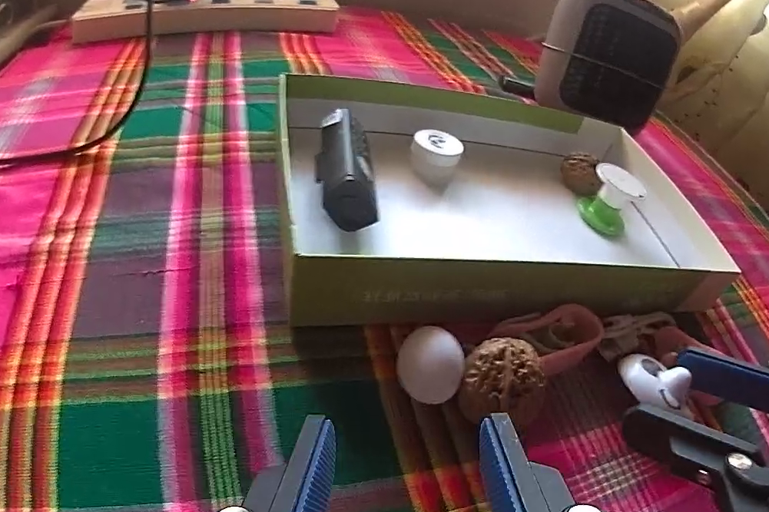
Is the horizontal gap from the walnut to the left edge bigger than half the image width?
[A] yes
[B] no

A

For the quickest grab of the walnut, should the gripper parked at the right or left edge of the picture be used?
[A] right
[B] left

A

